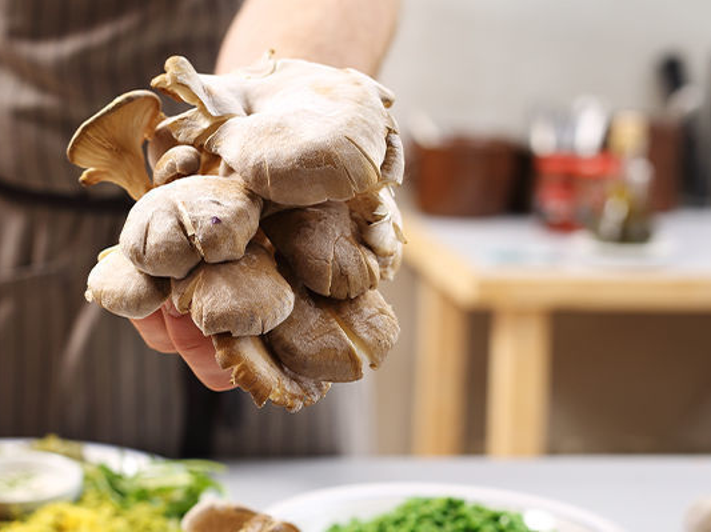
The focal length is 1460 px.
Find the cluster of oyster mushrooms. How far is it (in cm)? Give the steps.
Location: (258, 216)
Edges: (164, 64), (359, 376)
Size in pixels = √((359 − 164)² + (376 − 64)²) = 368 px
Real size ≈ 16.5 cm
Distance = focal length × real size ÷ size in pixels = 1460 × 16.5 ÷ 368 = 65.5 cm
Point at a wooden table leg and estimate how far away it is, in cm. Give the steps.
Location: (439, 375)
Edges: (436, 288), (439, 454)
Size in pixels = √((439 − 436)² + (454 − 288)²) = 166 px
Real size ≈ 23.4 cm
Distance = focal length × real size ÷ size in pixels = 1460 × 23.4 ÷ 166 = 205.8 cm
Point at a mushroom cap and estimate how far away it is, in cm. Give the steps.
Location: (288, 126)
Edges: (152, 86), (398, 152)
Size in pixels = √((398 − 152)² + (152 − 86)²) = 255 px
Real size ≈ 11.3 cm
Distance = focal length × real size ÷ size in pixels = 1460 × 11.3 ÷ 255 = 64.7 cm
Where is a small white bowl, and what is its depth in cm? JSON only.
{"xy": [23, 482], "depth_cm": 103.5}
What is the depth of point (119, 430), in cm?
118.9
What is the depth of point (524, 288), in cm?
164.5
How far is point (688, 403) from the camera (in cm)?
235.7
